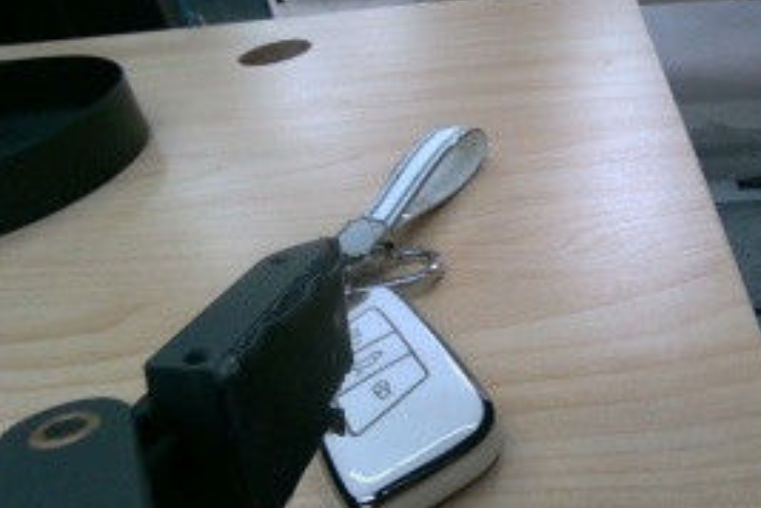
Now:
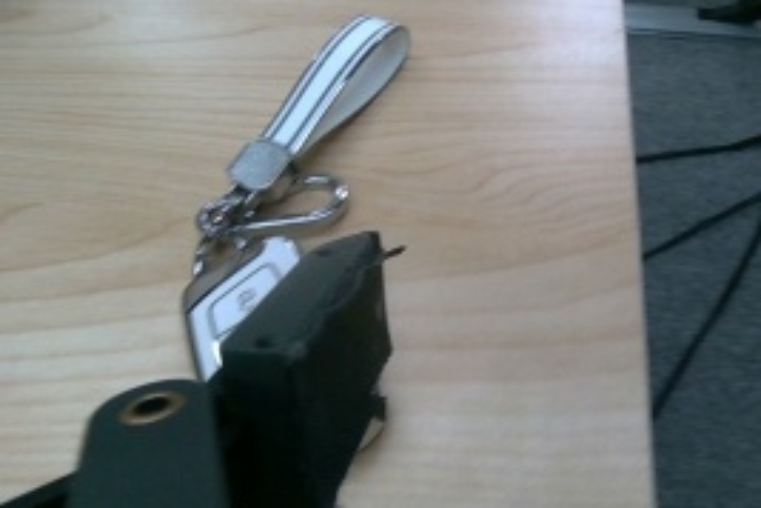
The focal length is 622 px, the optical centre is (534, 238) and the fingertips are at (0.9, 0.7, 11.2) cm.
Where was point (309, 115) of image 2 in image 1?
[401, 197]
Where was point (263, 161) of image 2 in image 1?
[363, 233]
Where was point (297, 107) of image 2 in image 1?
[391, 193]
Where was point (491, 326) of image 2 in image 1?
[600, 355]
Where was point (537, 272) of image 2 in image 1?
[639, 304]
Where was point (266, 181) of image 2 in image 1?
[364, 247]
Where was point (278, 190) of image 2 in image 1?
[375, 262]
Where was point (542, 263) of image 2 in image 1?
[643, 297]
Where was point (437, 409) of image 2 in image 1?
[554, 435]
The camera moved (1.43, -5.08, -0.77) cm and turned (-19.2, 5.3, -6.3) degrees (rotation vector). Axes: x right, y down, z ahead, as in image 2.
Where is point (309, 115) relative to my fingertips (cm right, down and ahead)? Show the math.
In image 1: (401, 197)
Lens distortion: small
With the camera's turn undone = (401, 197) rotated by (19.2, -5.3, 6.3) degrees = (342, -50)
Disparity in y = -50 - 115 = -165 px
Pixels from centre = -50 - 238 = -288 px
Depth = (focal length · move down - pixels from centre · move ahead) / disparity = (622 · (-5.08) - (-288) · (-0.77)) / (-165) = (-3159.76 - 221.76) / (-165) = -3381.52 / (-165) = 20.5 cm
Right of the camera = (x - centre x) · depth / focal length = (309 - 534) · 20.5 / 622 = -7.4 cm
Down from the camera = (y - centre y) · depth / focal length = (115 - 238) · 20.5 / 622 = -4.1 cm
Offset = (right, down, depth) - fingertips = (-7.4, -4.1, 20.5) - (0.9, 0.7, 11.2) = (-8.3, -4.8, 9.3) cm
Is that point where the fingertips would close? no
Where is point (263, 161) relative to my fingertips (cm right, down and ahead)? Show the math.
In image 1: (363, 233)
Lens distortion: small
With the camera's turn undone = (363, 233) rotated by (19.2, -5.3, 6.3) degrees = (299, -13)
Disparity in y = -13 - 161 = -174 px
Pixels from centre = -13 - 238 = -251 px
Depth = (focal length · move down - pixels from centre · move ahead) / disparity = (622 · (-5.08) - (-251) · (-0.77)) / (-174) = (-3159.76 - 193.27) / (-174) = -3353.03 / (-174) = 19.3 cm
Right of the camera = (x - centre x) · depth / focal length = (263 - 534) · 19.3 / 622 = -8.4 cm
Down from the camera = (y - centre y) · depth / focal length = (161 - 238) · 19.3 / 622 = -2.4 cm
Offset = (right, down, depth) - fingertips = (-8.4, -2.4, 19.3) - (0.9, 0.7, 11.2) = (-9.3, -3.1, 8.1) cm
Is that point where the fingertips would close? no
